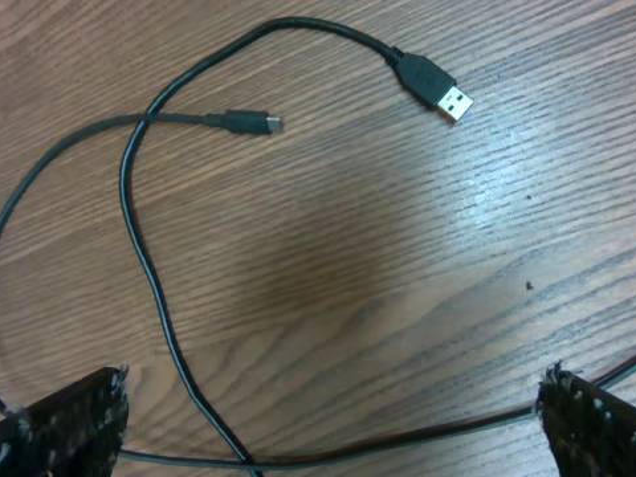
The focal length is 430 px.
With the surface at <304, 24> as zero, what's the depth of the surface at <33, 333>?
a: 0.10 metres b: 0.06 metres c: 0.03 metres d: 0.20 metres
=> b
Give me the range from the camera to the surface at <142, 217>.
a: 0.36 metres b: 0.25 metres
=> b
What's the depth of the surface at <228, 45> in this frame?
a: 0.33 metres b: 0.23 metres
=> b
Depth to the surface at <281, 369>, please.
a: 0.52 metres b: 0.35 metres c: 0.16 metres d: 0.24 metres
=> d
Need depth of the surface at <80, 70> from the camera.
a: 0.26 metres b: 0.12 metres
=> a
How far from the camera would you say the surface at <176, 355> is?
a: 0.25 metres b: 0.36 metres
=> a
